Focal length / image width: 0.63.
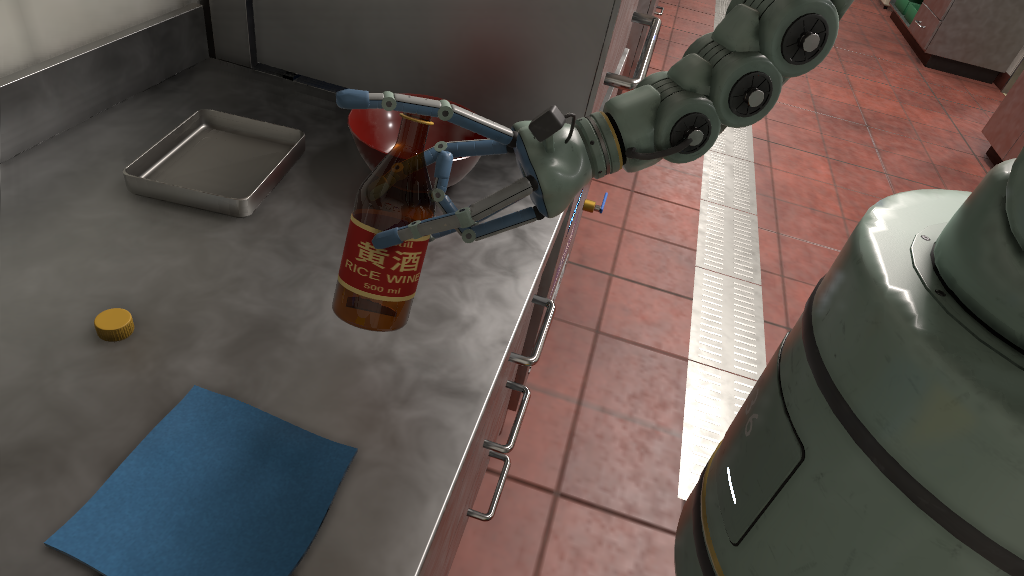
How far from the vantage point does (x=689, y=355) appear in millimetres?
1964

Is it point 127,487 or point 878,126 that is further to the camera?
point 878,126

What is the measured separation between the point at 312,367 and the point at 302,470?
0.404 ft

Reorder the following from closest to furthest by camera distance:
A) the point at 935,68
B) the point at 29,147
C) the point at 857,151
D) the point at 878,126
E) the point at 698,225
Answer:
the point at 29,147, the point at 698,225, the point at 857,151, the point at 878,126, the point at 935,68

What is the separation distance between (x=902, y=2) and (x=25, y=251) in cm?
676.0

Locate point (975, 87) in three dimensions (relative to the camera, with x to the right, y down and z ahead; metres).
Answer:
(3.334, -1.442, 4.680)

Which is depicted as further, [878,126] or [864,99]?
[864,99]

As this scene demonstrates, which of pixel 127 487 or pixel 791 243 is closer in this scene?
pixel 127 487

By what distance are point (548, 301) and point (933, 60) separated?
5.17 m

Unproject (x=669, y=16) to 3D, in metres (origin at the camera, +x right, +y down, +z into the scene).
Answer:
(1.143, -1.970, 4.721)

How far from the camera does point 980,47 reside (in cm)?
468.2

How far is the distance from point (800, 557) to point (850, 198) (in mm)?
2946

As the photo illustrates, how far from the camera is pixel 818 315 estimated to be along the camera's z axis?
1.372ft

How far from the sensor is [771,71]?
573mm

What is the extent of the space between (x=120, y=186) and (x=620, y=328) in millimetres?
1467

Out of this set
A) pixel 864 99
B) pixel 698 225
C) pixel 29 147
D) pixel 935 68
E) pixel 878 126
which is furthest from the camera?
pixel 935 68

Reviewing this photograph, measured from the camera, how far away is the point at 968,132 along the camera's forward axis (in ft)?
12.86

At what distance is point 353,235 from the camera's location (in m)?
0.60

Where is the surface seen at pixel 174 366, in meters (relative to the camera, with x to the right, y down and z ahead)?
(-0.324, 0.075, 0.624)

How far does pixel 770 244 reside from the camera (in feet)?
8.32

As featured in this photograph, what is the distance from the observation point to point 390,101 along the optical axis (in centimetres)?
54.0

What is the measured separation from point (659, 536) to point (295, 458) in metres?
1.13

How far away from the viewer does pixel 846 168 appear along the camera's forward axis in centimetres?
321.1
